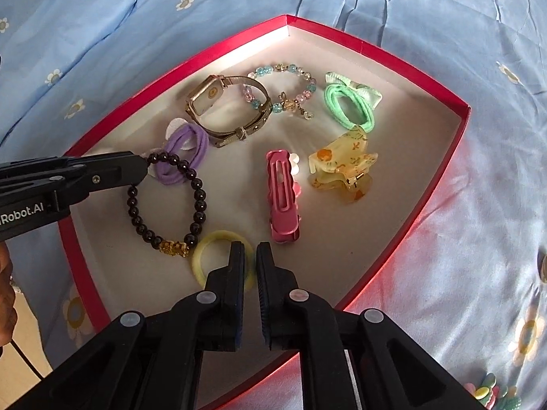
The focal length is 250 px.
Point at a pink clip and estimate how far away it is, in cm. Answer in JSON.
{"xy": [284, 191], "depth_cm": 13.8}
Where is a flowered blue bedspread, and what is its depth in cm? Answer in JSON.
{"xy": [98, 1], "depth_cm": 42.7}
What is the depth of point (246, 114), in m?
0.187
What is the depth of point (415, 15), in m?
0.223
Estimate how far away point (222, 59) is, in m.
0.216
